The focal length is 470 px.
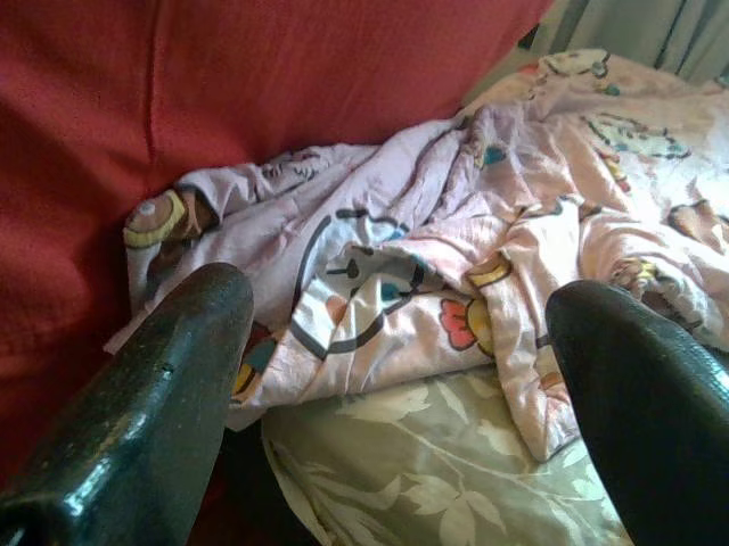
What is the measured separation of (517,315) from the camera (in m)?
0.444

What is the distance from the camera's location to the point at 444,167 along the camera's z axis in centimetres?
64.6

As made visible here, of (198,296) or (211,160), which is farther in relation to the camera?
(211,160)

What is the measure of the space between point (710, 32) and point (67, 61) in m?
1.555

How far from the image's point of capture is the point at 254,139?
18.51 inches

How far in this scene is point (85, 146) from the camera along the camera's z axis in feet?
1.003

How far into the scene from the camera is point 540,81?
106.3 cm

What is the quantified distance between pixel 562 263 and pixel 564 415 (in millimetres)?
164

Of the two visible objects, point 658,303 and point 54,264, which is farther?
point 658,303

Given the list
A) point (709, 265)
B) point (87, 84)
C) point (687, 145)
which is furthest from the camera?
point (687, 145)

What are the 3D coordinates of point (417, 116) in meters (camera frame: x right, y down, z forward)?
(0.073, -0.235, 0.690)

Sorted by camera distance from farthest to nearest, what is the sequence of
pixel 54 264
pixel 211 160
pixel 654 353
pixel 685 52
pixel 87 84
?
1. pixel 685 52
2. pixel 211 160
3. pixel 54 264
4. pixel 87 84
5. pixel 654 353

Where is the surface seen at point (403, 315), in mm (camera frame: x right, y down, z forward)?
(33, 39, 434)

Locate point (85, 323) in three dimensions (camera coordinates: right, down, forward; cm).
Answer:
(-25.2, 4.4, 41.3)

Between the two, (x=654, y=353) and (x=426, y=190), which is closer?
(x=654, y=353)

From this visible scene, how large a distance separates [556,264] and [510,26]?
1.293 ft

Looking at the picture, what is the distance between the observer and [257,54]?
363 mm

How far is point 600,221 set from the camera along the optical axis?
58.4 cm

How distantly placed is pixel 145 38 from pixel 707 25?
1507 mm

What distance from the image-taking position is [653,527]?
0.228 ft

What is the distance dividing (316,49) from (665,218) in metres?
0.600

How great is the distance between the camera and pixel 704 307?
1.594 feet

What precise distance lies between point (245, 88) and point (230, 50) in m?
0.052
